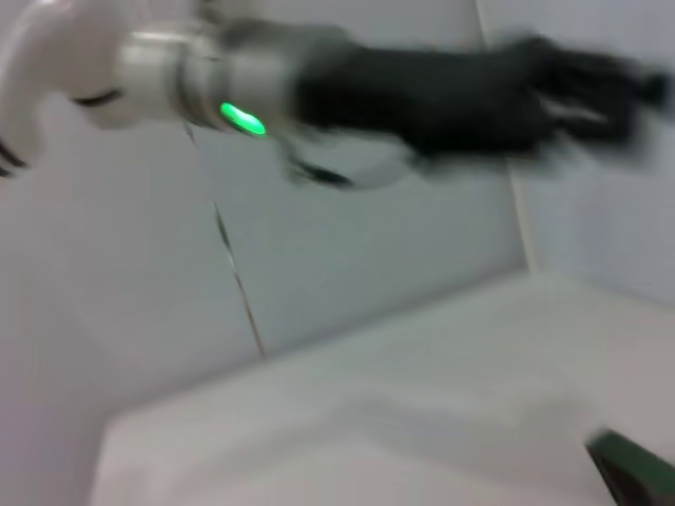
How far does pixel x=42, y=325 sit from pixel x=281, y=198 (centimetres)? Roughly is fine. The Euclidean distance from pixel x=281, y=198 to pixel x=42, y=325 measures 35 cm.
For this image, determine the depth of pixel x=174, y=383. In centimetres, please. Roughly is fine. The distance between the lens and pixel x=174, y=383 is 88 cm.
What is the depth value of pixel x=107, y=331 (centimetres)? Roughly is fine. From where the picture was taken, pixel x=107, y=331 is about 85 cm away.
